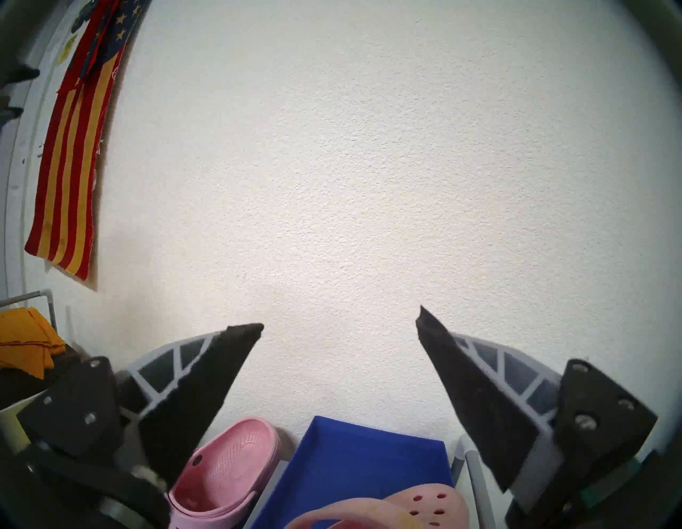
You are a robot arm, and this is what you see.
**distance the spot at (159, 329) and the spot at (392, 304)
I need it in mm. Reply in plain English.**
Roughly 386 mm in a straight line.

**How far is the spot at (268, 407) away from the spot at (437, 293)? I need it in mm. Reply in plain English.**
It's about 287 mm.

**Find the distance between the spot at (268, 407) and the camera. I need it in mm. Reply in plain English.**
Estimated at 360 mm.

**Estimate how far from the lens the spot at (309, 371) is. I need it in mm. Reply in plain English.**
The depth is 338 mm.

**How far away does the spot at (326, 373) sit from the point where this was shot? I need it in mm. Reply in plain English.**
The depth is 331 mm.

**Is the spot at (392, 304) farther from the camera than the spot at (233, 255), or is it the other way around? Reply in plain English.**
the spot at (233, 255)

